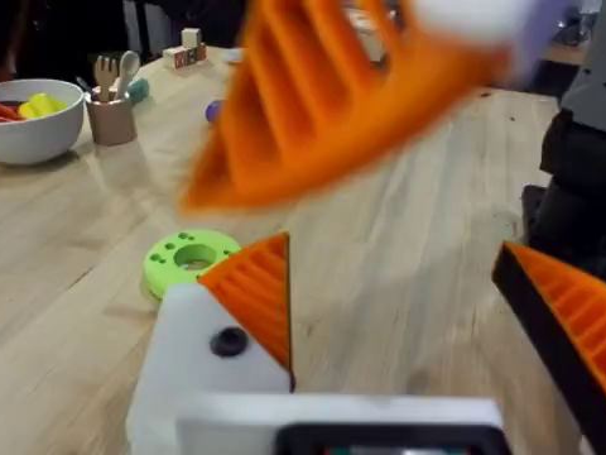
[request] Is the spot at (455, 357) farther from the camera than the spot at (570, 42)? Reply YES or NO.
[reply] NO
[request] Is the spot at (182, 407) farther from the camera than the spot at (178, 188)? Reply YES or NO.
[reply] NO
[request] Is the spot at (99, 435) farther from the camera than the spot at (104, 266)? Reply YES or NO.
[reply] NO
